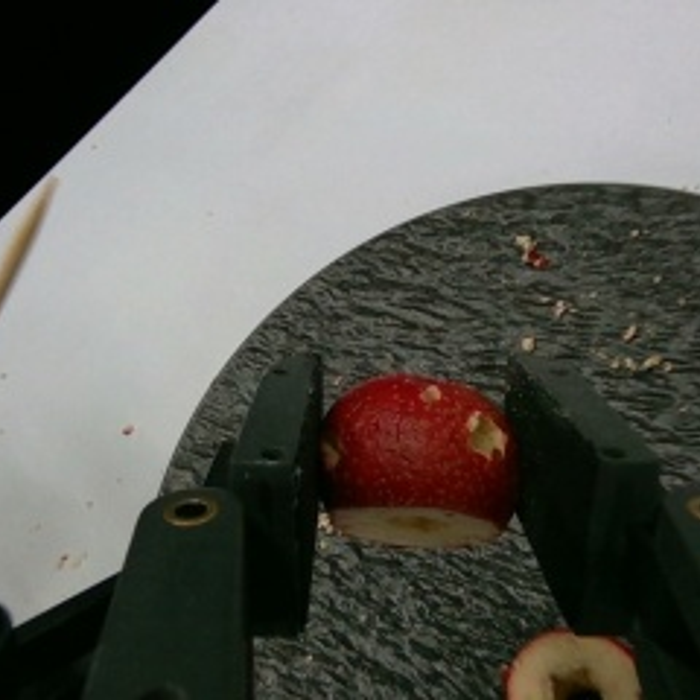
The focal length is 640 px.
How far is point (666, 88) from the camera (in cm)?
23.4
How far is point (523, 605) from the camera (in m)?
0.151
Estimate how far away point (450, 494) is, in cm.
8.4
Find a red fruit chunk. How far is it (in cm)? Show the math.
Pixel: (418, 447)
Edges: (325, 460), (514, 460)
Span in pixels = 514 − 325 = 189 px
True span ≈ 2.6 cm
Depth = focal length × true span ÷ span in pixels = 640 × 2.6 ÷ 189 = 8.8 cm
